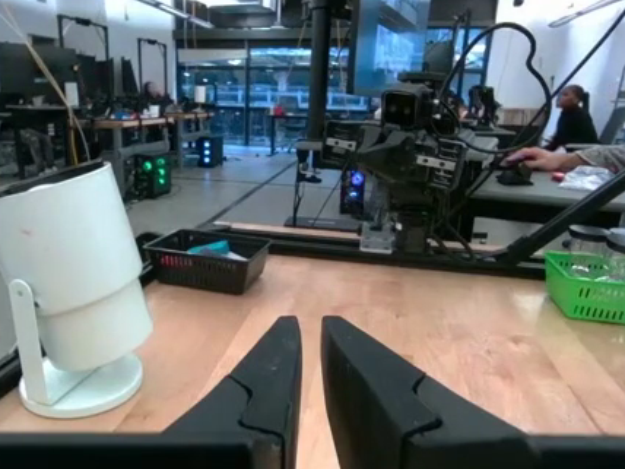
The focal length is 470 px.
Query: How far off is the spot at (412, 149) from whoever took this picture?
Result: about 59.0 cm
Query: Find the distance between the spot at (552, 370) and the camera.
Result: about 48.4 cm
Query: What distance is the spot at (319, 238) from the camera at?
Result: about 81.2 cm
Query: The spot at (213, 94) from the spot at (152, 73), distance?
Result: about 64.0 cm
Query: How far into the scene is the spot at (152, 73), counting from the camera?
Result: about 464.0 cm
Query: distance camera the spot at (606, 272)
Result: about 62.6 cm
